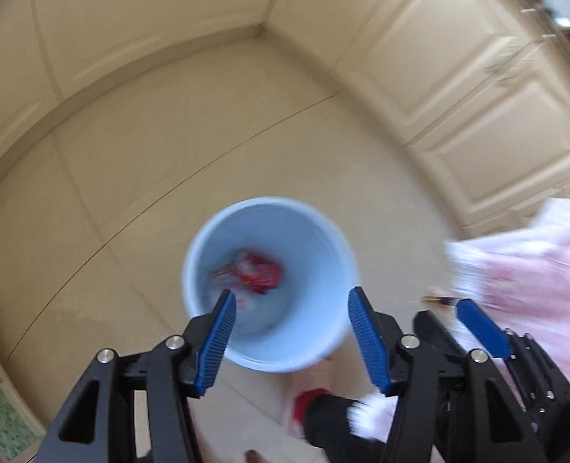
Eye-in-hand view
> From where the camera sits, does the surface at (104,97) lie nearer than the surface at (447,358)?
nope
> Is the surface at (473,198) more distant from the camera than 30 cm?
yep
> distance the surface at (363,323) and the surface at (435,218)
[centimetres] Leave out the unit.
95.6
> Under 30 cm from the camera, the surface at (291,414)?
nope
